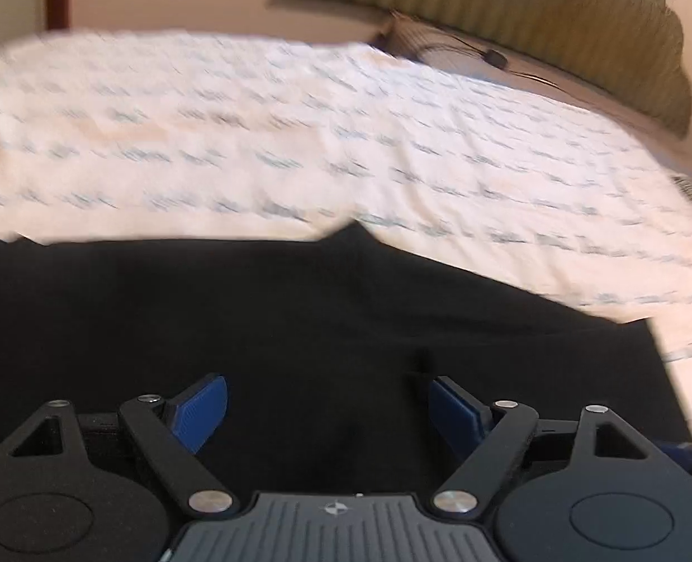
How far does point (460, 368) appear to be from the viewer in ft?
0.776

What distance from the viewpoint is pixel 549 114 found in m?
0.654

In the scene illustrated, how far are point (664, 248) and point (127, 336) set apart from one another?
60.3cm

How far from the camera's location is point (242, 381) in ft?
0.673

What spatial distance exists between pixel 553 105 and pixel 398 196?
589 mm

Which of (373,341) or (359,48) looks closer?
(373,341)

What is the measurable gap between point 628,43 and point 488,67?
987 millimetres

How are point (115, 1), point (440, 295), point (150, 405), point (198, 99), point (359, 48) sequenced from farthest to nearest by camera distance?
point (115, 1), point (359, 48), point (198, 99), point (440, 295), point (150, 405)

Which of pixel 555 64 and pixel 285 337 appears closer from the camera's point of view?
pixel 285 337

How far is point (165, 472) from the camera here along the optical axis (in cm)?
6.7

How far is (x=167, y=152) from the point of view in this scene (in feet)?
1.034

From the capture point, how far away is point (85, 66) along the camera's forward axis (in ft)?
1.296

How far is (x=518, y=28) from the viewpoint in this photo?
4.117 feet

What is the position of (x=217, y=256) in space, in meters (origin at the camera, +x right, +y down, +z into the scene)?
(-0.080, -0.015, 0.252)

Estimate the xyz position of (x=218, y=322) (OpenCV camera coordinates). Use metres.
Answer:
(-0.071, 0.023, 0.226)

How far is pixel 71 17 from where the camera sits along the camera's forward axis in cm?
98.9

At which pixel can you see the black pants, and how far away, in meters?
(284, 333), 0.232 meters

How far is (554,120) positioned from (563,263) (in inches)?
16.90
